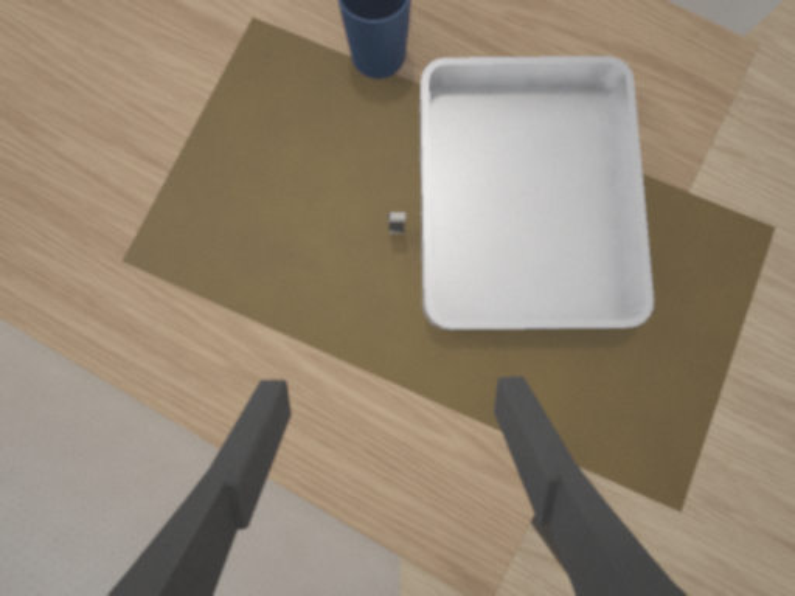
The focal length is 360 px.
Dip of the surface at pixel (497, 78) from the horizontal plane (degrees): 88
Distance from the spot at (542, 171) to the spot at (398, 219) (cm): 19
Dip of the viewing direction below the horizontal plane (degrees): 83
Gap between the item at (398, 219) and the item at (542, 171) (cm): 2
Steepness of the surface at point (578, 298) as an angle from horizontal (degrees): 0
